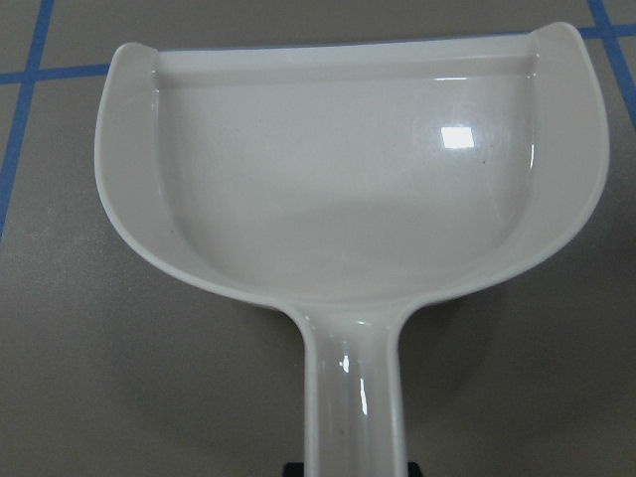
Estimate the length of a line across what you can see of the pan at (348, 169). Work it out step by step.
Real size ≈ 15.4 cm
Edge pixels: (152, 265), (563, 245)
Size in the image = √((563 - 152)² + (265 - 245)²) = 411 px
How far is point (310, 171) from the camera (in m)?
0.25
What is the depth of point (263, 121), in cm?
26.0
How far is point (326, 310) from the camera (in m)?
0.16
